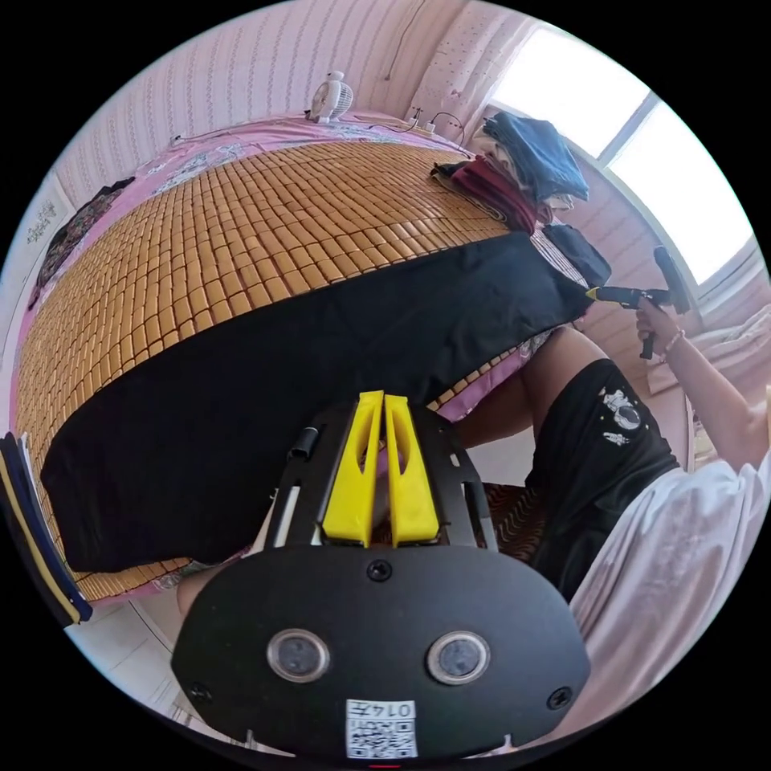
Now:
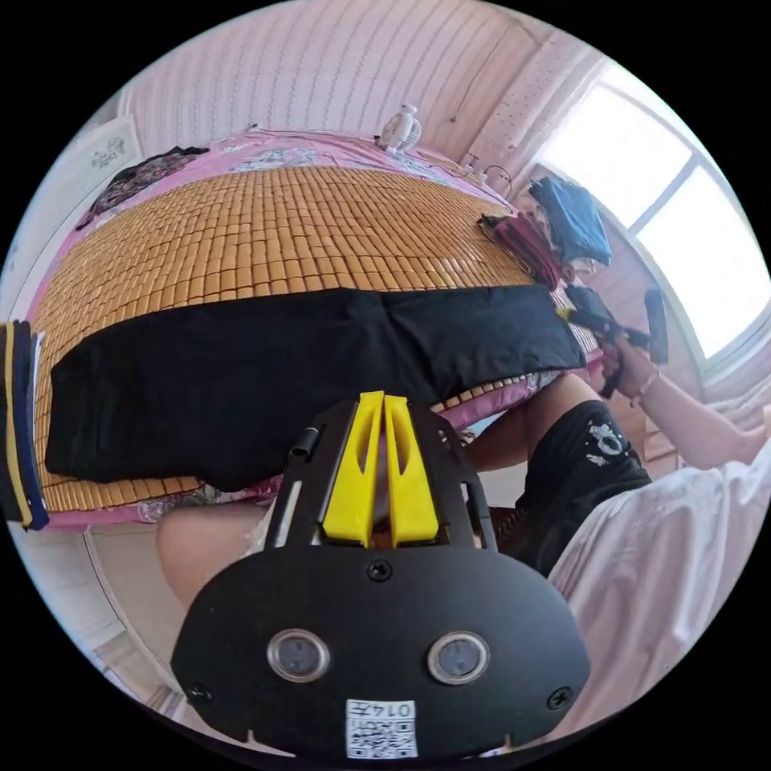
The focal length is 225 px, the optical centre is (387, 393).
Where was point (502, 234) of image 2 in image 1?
[462, 182]
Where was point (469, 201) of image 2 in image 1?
[418, 154]
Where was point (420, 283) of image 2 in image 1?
[369, 263]
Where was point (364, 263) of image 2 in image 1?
[296, 257]
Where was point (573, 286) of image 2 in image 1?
[551, 225]
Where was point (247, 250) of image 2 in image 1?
[169, 284]
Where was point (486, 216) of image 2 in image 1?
[440, 165]
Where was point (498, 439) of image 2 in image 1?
[494, 410]
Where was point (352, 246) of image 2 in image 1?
[281, 240]
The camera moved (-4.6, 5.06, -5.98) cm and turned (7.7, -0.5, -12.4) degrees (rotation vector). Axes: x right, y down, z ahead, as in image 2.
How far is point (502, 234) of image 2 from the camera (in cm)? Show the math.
Match in image 1: (462, 182)
Lens distortion: too large to triangulate
Depth by eye ~ 55.6 cm
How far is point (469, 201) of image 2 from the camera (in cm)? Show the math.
Match in image 1: (418, 154)
Lens distortion: too large to triangulate
Depth by eye ~ 73.8 cm
